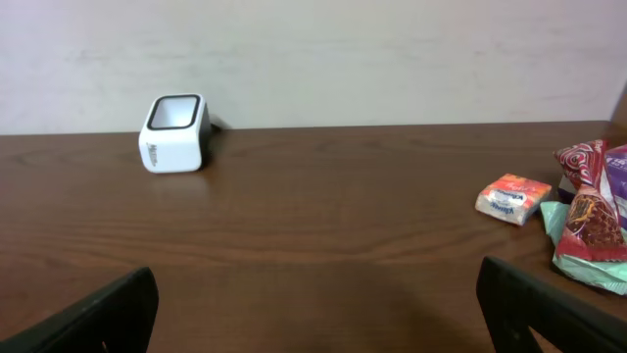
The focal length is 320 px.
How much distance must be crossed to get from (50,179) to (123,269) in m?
0.273

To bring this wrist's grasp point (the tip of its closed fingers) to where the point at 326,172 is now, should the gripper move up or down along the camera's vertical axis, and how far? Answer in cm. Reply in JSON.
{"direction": "up", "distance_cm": 3.9}

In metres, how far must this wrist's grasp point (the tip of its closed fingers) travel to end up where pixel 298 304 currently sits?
0.203

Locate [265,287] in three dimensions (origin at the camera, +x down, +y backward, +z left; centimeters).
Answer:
(10.5, -29.7, 4.3)

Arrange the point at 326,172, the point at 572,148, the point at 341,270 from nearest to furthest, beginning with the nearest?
1. the point at 341,270
2. the point at 572,148
3. the point at 326,172

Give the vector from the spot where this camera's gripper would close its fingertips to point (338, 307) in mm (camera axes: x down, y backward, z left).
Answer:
(80, -182, -25)

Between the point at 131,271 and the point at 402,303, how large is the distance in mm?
266

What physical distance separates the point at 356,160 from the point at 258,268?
0.251m

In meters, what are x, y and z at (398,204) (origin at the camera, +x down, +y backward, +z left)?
(0.037, -0.400, -0.110)

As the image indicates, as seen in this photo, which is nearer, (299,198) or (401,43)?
(299,198)

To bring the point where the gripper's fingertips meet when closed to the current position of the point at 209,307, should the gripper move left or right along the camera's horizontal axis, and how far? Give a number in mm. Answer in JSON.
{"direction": "left", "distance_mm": 90}

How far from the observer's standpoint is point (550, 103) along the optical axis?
1.954 feet

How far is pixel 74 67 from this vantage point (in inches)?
21.95

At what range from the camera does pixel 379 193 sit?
1.381ft

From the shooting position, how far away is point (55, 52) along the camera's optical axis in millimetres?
545

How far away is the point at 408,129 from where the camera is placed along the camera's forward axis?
0.593m

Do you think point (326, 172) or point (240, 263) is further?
point (326, 172)

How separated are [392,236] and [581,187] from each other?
0.634 ft

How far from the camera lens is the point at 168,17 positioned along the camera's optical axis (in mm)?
514

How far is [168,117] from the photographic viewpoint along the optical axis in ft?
1.582

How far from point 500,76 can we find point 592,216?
0.365 m

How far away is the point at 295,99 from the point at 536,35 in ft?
1.402

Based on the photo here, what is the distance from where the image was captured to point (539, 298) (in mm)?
72

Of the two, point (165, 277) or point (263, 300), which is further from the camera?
point (165, 277)

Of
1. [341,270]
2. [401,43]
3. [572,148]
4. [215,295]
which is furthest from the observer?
[401,43]

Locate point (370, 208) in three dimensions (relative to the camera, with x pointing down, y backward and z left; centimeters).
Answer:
(4.1, -39.4, -7.5)

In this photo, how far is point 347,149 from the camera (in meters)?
0.534
